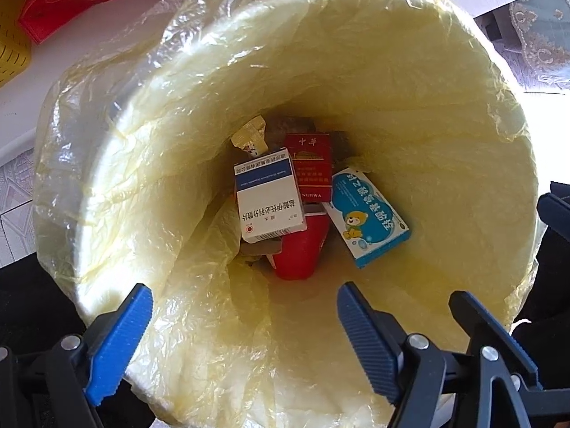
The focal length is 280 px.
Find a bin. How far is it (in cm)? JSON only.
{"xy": [243, 359], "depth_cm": 15.9}
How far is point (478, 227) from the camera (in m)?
0.141
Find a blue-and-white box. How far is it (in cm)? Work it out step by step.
Position in the image: (268, 196)
Edge pixels: (257, 158), (275, 237)
Span in pixels = sqrt((275 - 257)^2 + (237 - 158)^2) = 81 px
True span: about 8.2 cm
Depth = focal length * true span / span in pixels = 280 * 8.2 / 81 = 28.3 cm
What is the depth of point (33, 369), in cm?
5.5
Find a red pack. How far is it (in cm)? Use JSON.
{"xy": [311, 155], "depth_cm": 28.7}
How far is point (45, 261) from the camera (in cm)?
8.5
